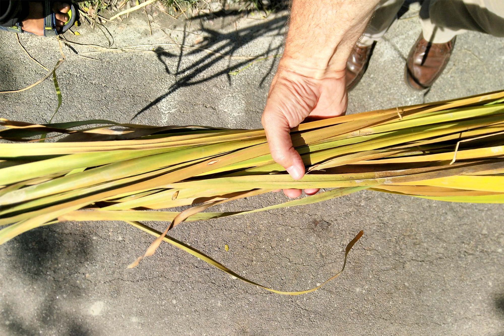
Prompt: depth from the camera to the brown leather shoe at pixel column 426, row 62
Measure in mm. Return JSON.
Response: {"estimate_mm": 766}

